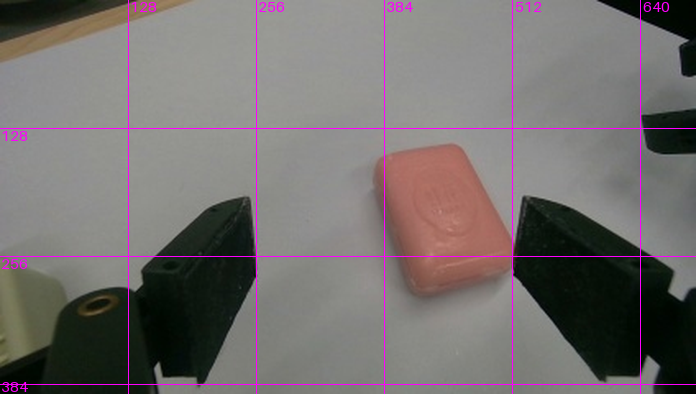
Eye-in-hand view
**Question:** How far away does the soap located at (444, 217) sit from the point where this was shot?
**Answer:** It's roughly 17.6 cm from the lens.

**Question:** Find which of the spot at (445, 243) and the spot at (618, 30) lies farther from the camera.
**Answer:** Probably the spot at (618, 30).

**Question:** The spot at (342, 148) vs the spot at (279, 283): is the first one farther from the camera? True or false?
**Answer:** true

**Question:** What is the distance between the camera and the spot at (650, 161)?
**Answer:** Close to 23.5 cm.

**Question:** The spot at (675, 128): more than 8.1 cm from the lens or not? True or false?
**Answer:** true

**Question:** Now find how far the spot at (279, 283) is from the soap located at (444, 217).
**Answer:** approx 9.0 cm

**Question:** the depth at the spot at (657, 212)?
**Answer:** The depth is 21.3 cm.

